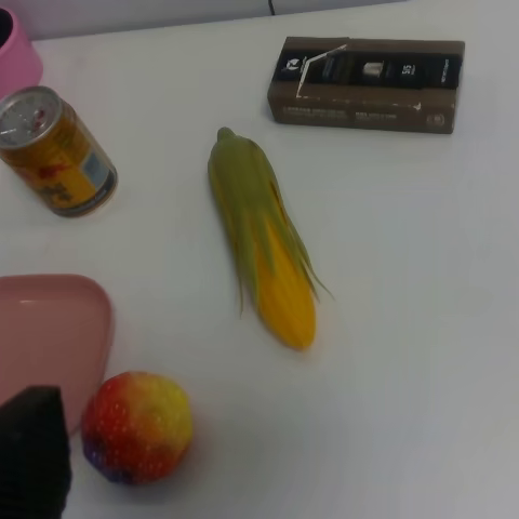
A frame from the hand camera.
The rainbow ball located at (x=135, y=422) lies ahead of the gripper tips, along the gripper axis, by 20.1 centimetres.
To grasp the rainbow ball located at (x=135, y=422), the jaws have to slide left.
